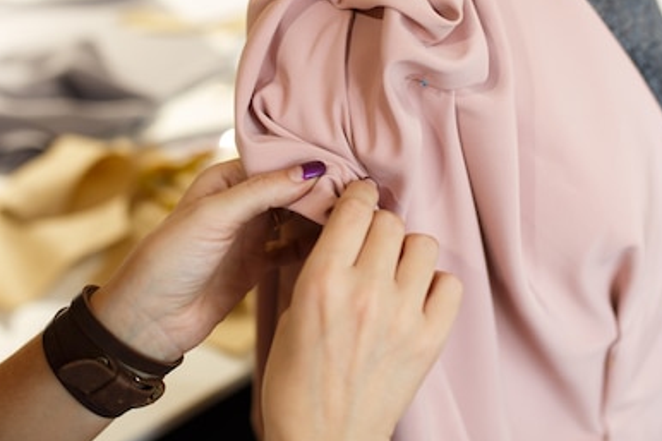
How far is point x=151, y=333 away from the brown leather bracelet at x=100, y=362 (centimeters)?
2.8 centimeters
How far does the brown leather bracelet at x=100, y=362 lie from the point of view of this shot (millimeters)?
668 millimeters
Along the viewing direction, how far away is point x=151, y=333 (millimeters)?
678 millimeters
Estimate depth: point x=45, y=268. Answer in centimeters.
85.4 centimeters
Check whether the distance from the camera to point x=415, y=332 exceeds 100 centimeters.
no
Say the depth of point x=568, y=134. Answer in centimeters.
69.6 centimeters
